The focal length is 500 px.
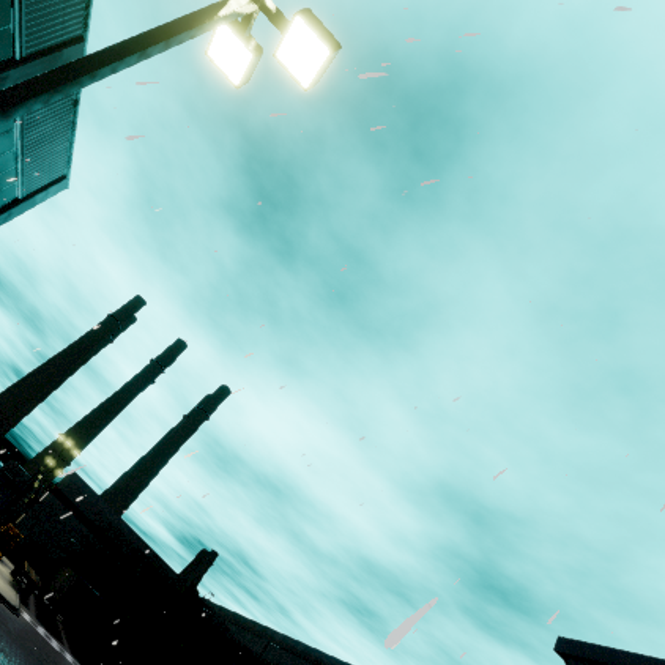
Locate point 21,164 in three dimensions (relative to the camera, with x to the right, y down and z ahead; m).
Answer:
(-12.66, -6.77, 18.88)

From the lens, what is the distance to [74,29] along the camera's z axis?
15431 millimetres

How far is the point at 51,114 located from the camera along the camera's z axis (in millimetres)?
17893

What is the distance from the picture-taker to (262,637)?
1715 inches

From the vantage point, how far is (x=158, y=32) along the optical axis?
5188 millimetres

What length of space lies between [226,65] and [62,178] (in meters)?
19.0

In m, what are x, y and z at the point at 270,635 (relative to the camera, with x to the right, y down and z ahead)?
(-5.77, 25.98, 42.93)

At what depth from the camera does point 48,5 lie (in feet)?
45.3

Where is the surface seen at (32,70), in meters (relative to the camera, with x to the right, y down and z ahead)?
(-9.69, -8.39, 15.00)

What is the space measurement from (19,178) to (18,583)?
3930cm

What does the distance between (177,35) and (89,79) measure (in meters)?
1.21

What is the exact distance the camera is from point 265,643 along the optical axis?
139ft

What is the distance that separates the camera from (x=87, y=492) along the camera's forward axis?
5717cm

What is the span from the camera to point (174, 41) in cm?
537

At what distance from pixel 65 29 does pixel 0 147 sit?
5164mm

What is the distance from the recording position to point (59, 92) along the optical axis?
446 cm
